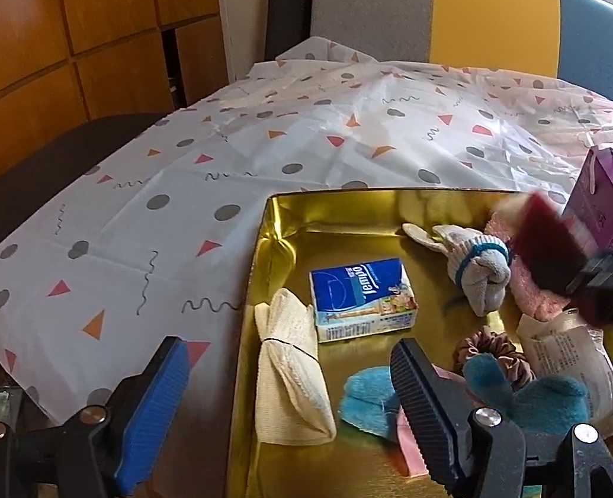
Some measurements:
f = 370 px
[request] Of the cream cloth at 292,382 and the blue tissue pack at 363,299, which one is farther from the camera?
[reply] The blue tissue pack.
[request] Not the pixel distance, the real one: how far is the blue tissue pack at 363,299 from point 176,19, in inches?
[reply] 51.0 in.
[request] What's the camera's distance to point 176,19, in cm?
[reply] 107.1 cm.
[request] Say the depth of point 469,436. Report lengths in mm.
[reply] 67 mm.
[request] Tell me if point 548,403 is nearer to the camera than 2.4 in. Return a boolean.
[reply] False
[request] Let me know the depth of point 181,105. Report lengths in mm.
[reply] 1235 mm.
